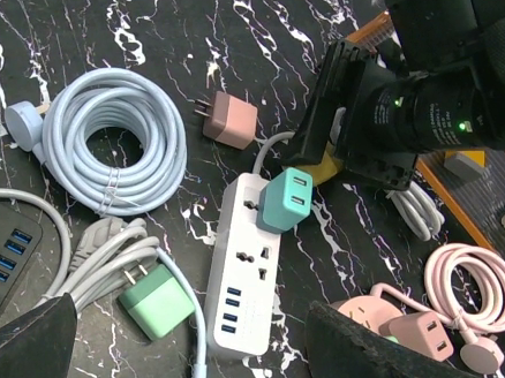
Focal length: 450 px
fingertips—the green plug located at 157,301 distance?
7.7 inches
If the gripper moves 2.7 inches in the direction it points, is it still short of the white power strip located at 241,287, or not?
yes
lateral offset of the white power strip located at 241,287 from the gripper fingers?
1.6 inches right
